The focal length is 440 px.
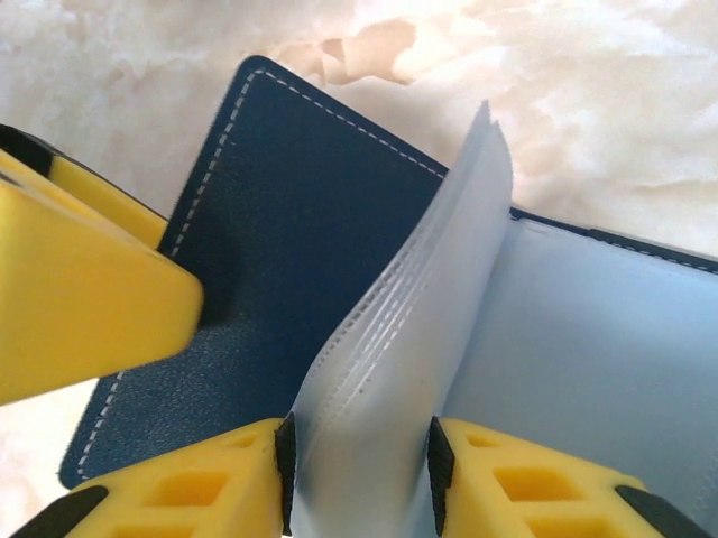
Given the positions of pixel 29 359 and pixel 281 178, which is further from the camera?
pixel 281 178

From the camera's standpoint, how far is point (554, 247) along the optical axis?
114 millimetres

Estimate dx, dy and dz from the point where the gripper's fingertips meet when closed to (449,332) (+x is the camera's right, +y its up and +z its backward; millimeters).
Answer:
(19, 22, -4)

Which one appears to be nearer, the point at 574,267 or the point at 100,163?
the point at 574,267

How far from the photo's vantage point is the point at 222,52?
0.652ft

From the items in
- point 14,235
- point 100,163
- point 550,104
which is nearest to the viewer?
point 14,235

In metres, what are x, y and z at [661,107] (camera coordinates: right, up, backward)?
(0.081, 0.044, -0.116)

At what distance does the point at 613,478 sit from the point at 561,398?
1.48 inches

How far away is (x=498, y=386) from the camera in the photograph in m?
0.107

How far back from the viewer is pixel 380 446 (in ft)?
0.296

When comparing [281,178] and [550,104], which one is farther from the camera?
[550,104]

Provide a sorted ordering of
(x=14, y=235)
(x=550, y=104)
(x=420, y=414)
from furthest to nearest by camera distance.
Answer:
(x=550, y=104), (x=420, y=414), (x=14, y=235)

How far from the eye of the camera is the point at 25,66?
278mm

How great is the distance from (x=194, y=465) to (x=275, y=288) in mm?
43

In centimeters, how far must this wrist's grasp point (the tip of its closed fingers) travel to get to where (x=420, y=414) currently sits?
1.4

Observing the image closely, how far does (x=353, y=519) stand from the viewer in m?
0.092

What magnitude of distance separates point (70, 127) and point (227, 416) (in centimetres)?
21.7

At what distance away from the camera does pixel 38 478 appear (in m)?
0.183

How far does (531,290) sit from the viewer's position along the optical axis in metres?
0.111

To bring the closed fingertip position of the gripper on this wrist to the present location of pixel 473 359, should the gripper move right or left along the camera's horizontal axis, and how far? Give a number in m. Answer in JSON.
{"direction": "right", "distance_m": 0.028}

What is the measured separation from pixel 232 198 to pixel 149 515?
65 millimetres

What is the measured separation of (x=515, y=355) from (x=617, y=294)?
0.094 ft

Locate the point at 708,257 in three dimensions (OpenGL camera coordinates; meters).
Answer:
(0.083, 0.004, -0.104)

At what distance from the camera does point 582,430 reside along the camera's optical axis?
0.325ft

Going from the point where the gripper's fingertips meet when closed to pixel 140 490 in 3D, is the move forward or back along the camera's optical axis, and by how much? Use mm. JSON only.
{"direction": "back", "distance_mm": 29}

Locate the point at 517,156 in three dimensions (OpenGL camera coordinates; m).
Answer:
(0.047, 0.035, -0.130)
